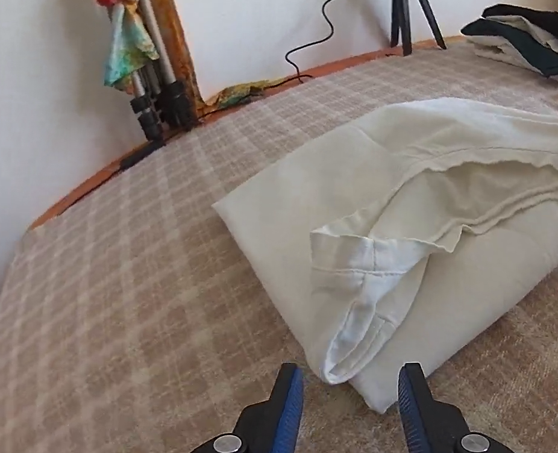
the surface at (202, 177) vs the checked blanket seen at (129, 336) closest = The checked blanket seen at (129, 336).
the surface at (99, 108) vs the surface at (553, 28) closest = The surface at (553, 28).
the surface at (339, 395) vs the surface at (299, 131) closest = The surface at (339, 395).
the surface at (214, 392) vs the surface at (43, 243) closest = The surface at (214, 392).
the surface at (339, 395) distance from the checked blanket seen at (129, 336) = 14.7 centimetres.
